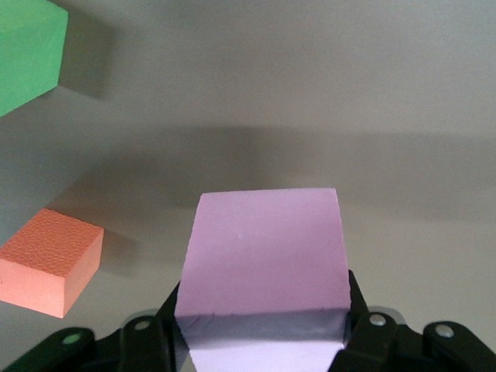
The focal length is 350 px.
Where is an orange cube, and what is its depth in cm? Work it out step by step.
Position in the image: (49, 260)
Opposite edges: (32, 308), (63, 215)
Size in pixels = sqrt((63 - 32)^2 + (308 - 215)^2) = 98 px
True size: about 8.7 cm
Distance = focal length * true size / size in pixels = 350 * 8.7 / 98 = 31.1 cm
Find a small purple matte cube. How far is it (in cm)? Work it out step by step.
Position in the image: (263, 304)
Opposite edges: (182, 280), (348, 280)
Size in pixels = 348 - 182 = 166 px
True size: about 6.2 cm
Distance = focal length * true size / size in pixels = 350 * 6.2 / 166 = 13.1 cm
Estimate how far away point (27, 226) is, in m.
0.32
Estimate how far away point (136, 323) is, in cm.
11.2
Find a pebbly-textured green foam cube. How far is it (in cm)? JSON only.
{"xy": [33, 24], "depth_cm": 20.8}
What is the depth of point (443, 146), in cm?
25.5
